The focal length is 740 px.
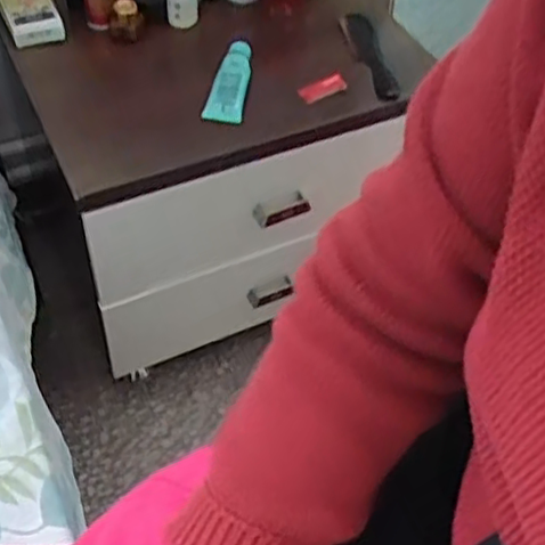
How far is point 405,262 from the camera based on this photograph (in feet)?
1.081

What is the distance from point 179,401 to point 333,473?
82.2 cm

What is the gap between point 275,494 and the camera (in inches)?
13.85

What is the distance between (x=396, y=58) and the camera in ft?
3.561

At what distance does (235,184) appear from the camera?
0.879m

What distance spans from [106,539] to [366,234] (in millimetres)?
290

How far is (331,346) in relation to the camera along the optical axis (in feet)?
1.167

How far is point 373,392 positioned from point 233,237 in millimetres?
611

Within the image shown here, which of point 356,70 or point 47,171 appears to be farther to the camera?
point 47,171

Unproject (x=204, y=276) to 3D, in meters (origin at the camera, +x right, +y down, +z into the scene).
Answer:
(-0.090, 0.005, 0.988)

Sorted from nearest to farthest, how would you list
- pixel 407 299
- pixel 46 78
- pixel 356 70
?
pixel 407 299, pixel 46 78, pixel 356 70

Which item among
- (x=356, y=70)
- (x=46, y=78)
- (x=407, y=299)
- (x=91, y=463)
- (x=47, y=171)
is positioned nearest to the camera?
(x=407, y=299)

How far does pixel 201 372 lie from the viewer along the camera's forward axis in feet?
3.874

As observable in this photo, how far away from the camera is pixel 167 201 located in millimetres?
845

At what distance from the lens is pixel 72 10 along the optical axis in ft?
3.189

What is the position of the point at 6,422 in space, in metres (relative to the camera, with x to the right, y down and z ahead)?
(-0.211, 0.119, 0.581)

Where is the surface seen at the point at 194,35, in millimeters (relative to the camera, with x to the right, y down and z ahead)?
(-106, -322, 1004)

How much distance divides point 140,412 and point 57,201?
1.279ft

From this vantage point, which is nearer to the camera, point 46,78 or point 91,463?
point 46,78

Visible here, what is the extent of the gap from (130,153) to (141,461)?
18.43 inches

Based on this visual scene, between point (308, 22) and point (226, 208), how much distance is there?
28.2 centimetres

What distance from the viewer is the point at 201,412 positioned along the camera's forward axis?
1.137 meters
